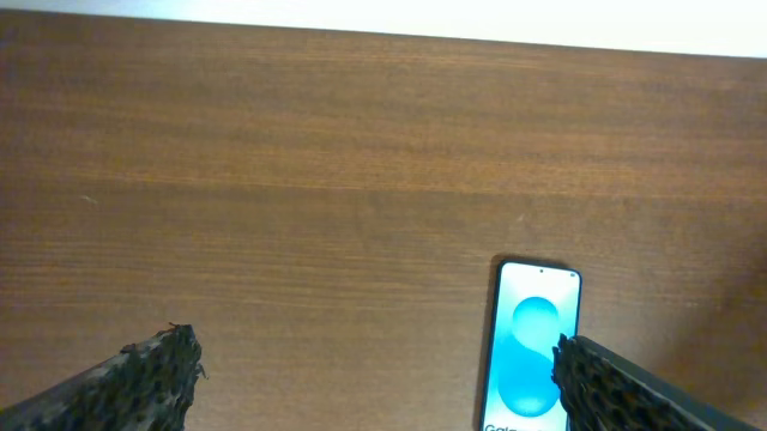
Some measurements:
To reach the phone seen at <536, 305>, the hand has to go right.
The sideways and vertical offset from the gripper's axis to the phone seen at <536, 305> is 135 mm to the right and 151 mm down.
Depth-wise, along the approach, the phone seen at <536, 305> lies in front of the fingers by 204 mm.
